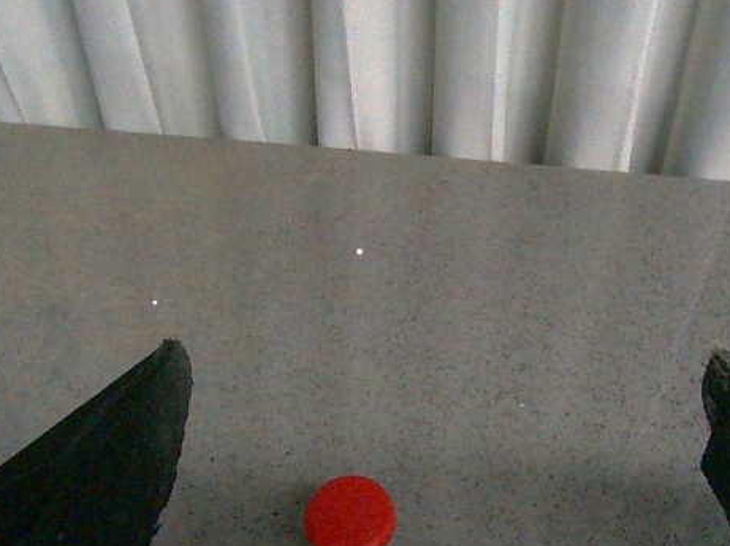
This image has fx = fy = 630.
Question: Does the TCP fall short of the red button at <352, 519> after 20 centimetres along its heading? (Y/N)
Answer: N

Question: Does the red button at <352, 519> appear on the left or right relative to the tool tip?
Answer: Going by the photo, left.

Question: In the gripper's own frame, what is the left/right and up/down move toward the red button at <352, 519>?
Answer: Move the gripper 2.2 centimetres left and 16.6 centimetres down.

